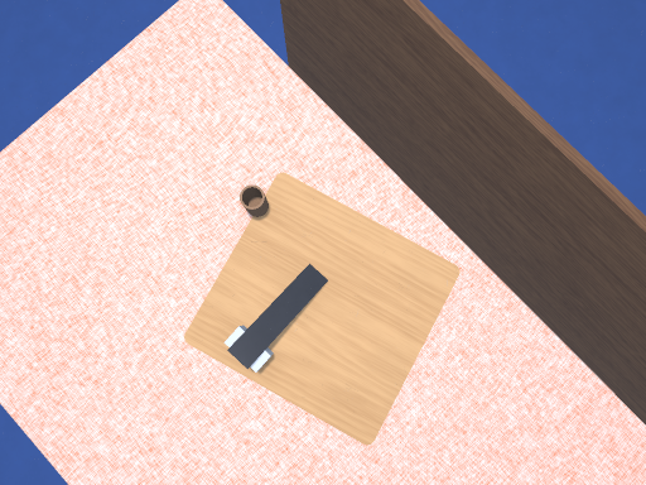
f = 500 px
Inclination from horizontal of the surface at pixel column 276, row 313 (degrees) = 18
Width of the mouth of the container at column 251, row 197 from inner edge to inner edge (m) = 0.034
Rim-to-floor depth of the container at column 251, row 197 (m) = 0.069
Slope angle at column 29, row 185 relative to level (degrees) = 0
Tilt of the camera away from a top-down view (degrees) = 8
